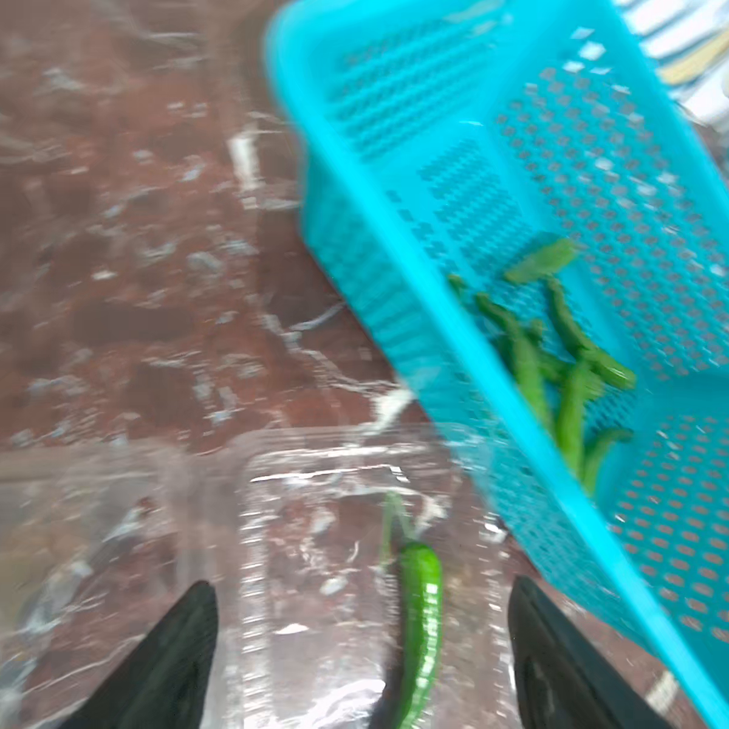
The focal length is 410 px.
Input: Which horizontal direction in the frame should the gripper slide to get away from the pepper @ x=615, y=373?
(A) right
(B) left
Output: B
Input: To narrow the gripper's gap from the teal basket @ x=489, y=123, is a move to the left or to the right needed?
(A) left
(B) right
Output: B
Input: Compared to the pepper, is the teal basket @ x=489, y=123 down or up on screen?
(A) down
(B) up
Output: B
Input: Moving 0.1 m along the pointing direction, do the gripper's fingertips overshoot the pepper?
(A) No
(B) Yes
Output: A
